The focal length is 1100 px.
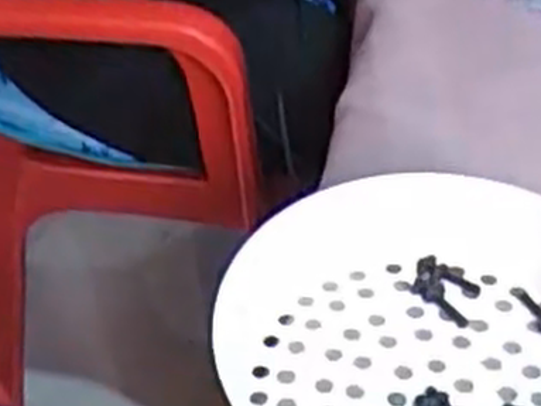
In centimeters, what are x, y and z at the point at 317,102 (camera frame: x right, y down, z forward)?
(3.6, -7.9, 87.7)

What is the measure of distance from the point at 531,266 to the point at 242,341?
12.5cm

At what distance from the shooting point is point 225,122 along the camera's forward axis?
2.575 ft

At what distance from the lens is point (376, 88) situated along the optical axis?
63.5cm

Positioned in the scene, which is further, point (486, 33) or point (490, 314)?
point (486, 33)

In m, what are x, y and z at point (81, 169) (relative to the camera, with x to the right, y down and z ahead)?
(-0.153, -0.027, 0.876)

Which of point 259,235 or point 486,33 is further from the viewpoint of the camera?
point 486,33

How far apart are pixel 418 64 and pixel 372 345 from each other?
0.229 m

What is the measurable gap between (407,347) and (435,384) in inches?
0.81

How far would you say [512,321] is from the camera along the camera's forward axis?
47.2 cm

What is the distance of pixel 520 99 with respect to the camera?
1.994 feet

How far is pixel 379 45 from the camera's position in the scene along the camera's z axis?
663 millimetres

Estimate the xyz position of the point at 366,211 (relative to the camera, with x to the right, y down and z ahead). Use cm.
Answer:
(4.1, 0.4, 48.4)

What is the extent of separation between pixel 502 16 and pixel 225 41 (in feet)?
0.572

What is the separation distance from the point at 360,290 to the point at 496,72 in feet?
0.644

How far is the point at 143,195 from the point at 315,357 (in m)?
0.441

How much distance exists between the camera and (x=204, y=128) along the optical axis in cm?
80.1

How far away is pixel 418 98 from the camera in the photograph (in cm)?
62.1

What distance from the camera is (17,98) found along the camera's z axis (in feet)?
2.939

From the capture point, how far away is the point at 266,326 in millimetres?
465
